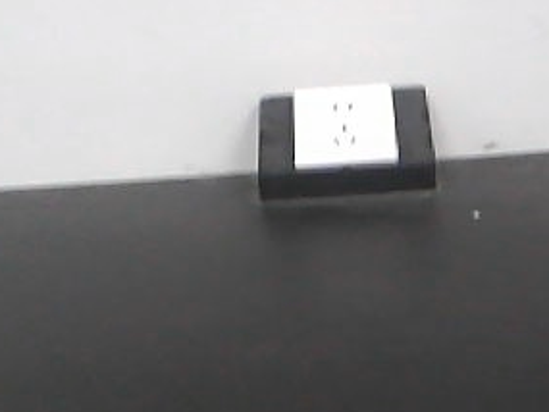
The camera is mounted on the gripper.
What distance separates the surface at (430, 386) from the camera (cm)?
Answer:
46.0 cm.
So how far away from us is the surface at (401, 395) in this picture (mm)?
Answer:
456 mm.
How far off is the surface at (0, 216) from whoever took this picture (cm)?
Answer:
74.2 cm.
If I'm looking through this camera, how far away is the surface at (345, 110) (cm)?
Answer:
77.7 cm.
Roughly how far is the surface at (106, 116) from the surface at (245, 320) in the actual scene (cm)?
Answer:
37.8 cm.
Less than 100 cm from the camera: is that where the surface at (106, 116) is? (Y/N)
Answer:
Y.
